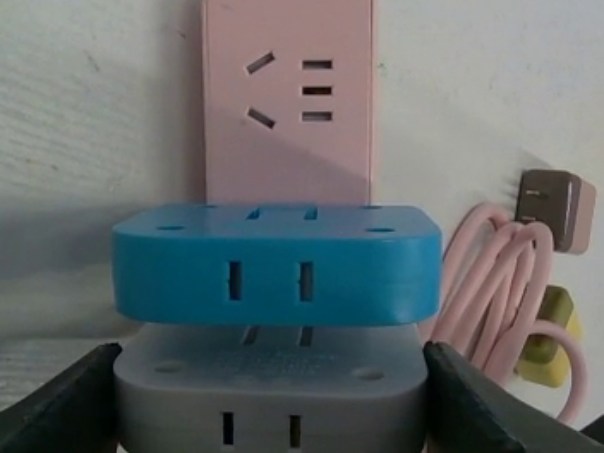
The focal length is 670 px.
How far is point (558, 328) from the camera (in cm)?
32.3
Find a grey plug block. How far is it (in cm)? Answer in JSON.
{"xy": [268, 407], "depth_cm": 12.0}
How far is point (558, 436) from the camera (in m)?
0.09
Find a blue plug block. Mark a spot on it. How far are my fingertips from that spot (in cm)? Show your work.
Where the fingertips would meet: at (276, 354), depth: about 14.8 cm
Blue plug block: at (275, 266), depth: about 11.9 cm
Forward = object depth - fingertip depth = 11.9 - 14.8 = -2.9 cm
Right of the fingertips: about 0.1 cm
Down from the fingertips: about -2.0 cm
Straight-line distance = sqrt(forward^2 + right^2 + down^2) = sqrt((-2.9)^2 + 0.1^2 + (-2.0)^2) = 3.5 cm
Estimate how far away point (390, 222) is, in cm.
13.8
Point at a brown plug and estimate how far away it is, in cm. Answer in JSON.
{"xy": [556, 205], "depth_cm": 33.5}
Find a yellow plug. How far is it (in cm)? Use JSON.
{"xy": [551, 342], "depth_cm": 33.5}
